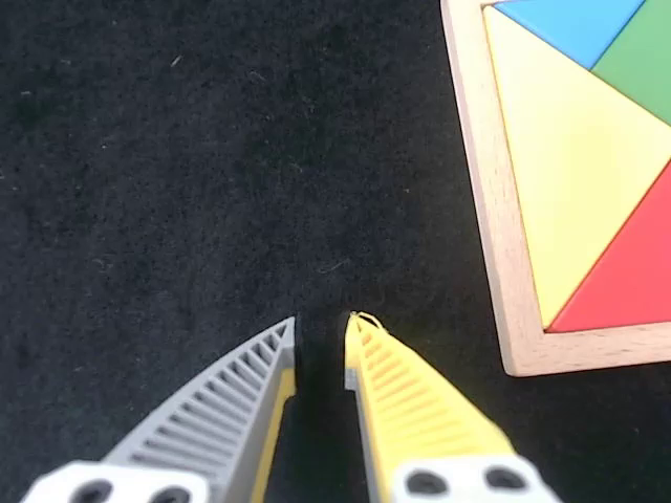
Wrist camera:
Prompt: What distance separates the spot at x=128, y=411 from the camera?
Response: Around 13 centimetres.

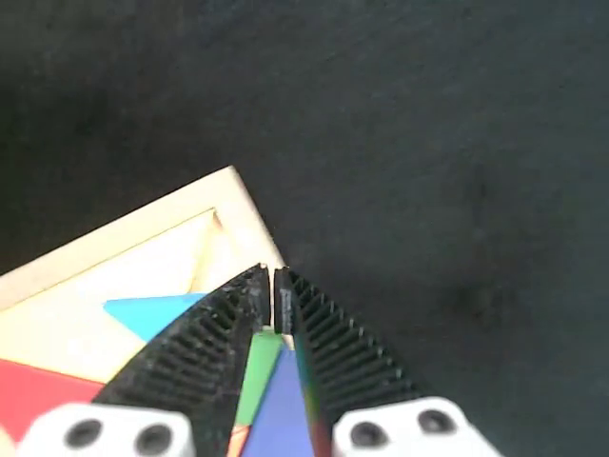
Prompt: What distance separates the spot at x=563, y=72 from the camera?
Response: Around 15 centimetres.

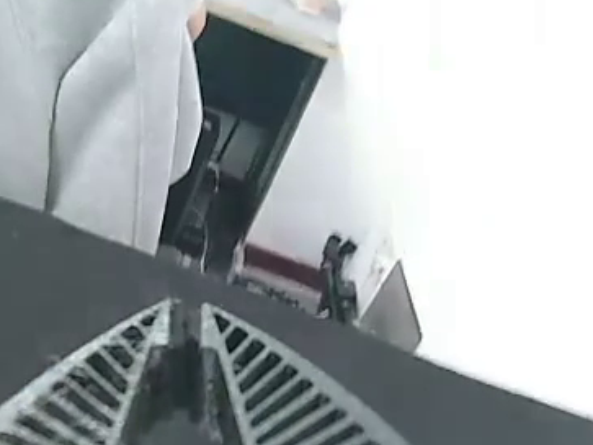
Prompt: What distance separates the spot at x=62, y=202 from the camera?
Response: Around 76 centimetres.

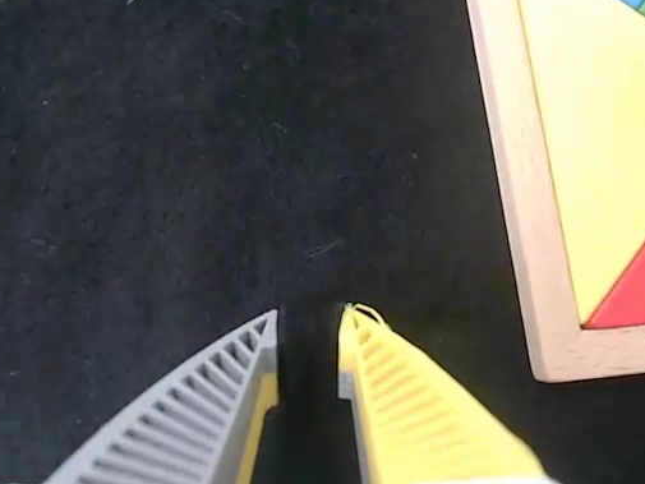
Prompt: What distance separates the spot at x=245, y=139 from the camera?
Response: Around 14 centimetres.

